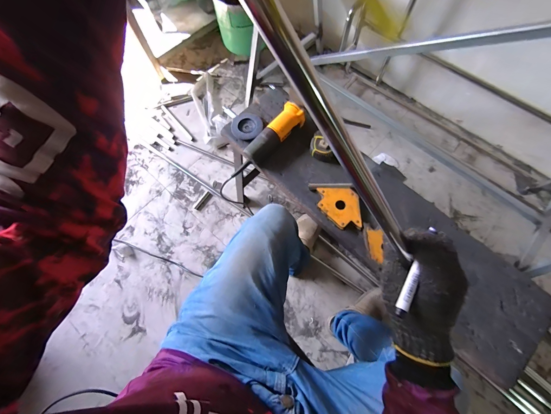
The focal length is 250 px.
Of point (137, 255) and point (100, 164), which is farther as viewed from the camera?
point (137, 255)

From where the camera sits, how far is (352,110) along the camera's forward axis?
3.966ft

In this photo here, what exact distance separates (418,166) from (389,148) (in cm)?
15.3

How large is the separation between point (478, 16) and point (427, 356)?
1.200 metres

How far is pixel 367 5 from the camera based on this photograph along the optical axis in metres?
1.011

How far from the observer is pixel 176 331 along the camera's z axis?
0.451 meters

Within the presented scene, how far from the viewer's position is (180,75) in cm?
141.6

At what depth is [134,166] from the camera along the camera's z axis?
3.725 ft

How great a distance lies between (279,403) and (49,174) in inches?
16.84

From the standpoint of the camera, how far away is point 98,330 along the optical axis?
0.915m

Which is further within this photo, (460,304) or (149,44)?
(149,44)

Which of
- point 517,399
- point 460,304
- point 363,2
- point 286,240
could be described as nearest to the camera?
point 460,304

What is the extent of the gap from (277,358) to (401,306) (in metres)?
0.263

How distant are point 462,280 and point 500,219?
3.462ft

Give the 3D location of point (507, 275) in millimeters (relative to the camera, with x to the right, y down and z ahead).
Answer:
(561, 164, 596)

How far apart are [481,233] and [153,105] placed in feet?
5.435

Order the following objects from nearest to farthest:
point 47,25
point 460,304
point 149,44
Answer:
point 47,25, point 460,304, point 149,44

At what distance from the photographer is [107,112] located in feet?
0.641

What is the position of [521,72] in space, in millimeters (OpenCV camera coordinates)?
(926, -504, 929)

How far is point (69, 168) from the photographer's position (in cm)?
19.1

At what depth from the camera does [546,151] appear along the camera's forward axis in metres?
1.028

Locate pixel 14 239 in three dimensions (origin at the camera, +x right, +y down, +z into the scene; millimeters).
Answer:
(-190, 24, 180)

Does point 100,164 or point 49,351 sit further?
point 49,351
